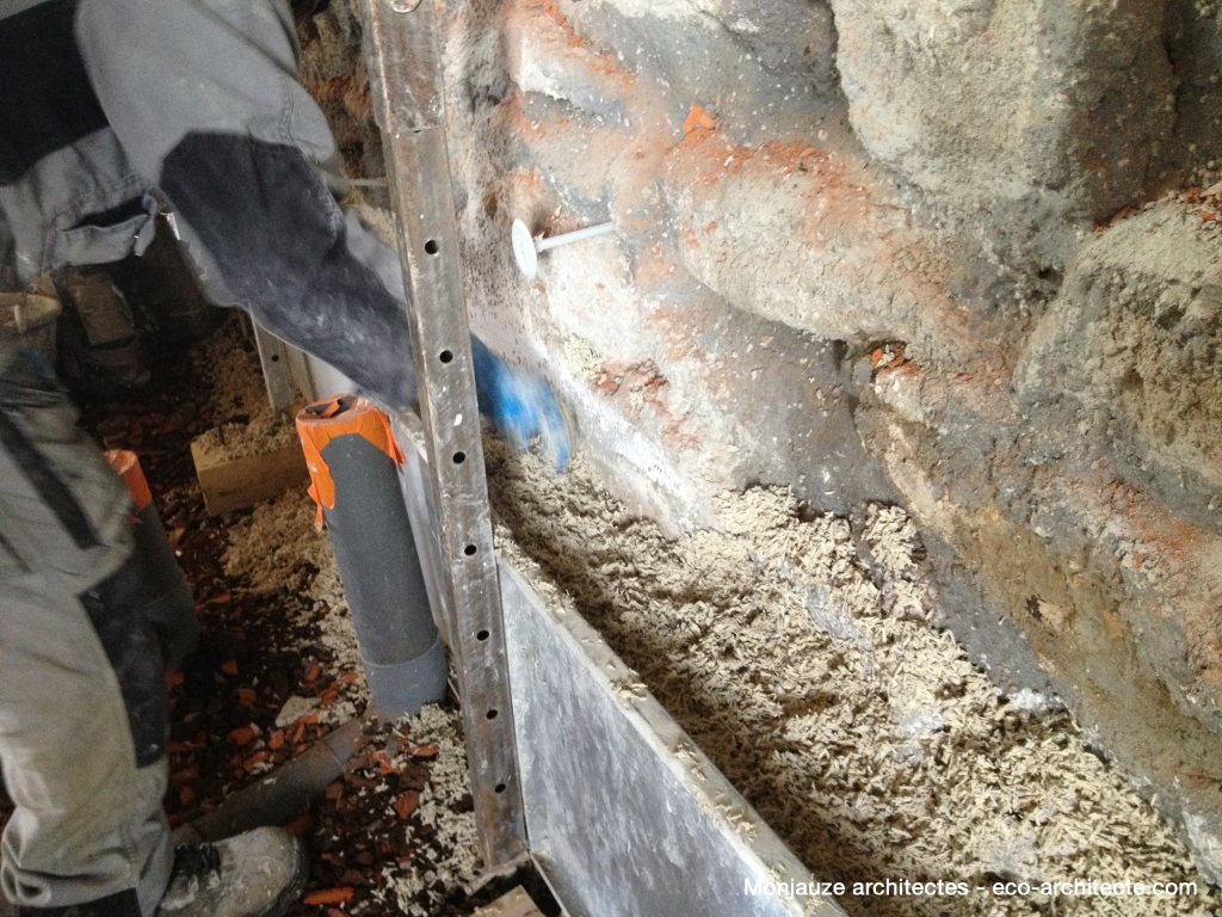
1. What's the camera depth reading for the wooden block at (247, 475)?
Depth: 1.60m.
